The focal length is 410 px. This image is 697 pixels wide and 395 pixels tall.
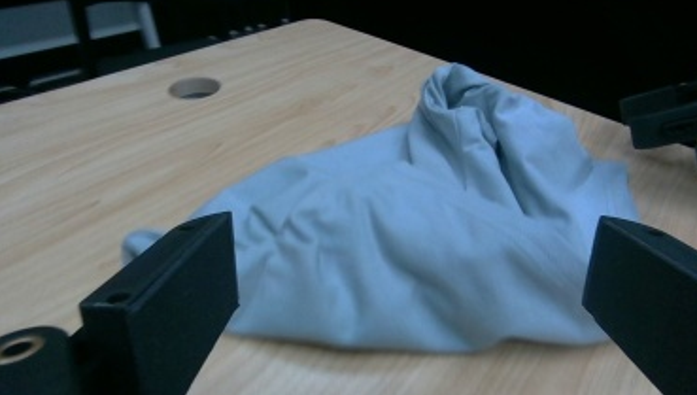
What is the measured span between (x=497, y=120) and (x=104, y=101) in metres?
0.350

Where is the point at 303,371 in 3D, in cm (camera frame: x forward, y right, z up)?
(19.3, -2.1, -8.2)

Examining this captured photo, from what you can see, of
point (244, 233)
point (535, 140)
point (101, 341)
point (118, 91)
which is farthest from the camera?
point (118, 91)

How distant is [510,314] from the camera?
0.604ft

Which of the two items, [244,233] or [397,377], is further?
[244,233]

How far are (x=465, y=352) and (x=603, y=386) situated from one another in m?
0.065

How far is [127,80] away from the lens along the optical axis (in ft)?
1.398

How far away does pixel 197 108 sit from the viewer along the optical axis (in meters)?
0.383

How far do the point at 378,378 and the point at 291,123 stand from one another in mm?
241

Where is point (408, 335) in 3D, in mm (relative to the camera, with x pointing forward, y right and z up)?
(195, 29, -66)

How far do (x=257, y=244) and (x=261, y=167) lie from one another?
0.119 meters

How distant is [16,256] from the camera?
0.804 ft

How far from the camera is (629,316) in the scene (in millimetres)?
79

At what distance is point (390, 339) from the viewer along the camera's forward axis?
0.640 feet

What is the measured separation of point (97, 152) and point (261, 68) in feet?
0.636

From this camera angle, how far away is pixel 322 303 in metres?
0.195

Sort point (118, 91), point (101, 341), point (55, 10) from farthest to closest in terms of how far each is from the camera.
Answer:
point (55, 10) → point (118, 91) → point (101, 341)

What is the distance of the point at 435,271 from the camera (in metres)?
0.191

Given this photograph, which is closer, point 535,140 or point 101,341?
point 101,341

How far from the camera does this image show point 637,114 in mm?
329

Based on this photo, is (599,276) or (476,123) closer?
(599,276)

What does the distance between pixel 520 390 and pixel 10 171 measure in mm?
363

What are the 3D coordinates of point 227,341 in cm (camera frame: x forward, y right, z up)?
(20.5, -5.9, -7.1)
